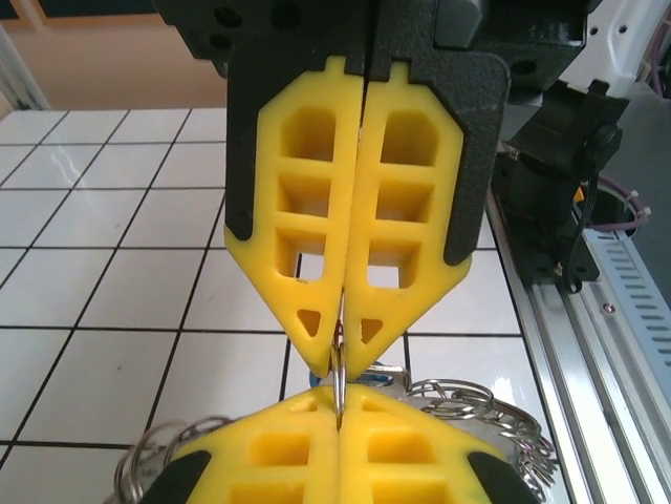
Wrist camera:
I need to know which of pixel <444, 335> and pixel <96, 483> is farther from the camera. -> pixel <444, 335>
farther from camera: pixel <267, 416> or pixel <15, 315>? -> pixel <15, 315>
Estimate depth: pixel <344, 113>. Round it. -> approximately 8 cm
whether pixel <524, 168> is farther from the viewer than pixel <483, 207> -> yes
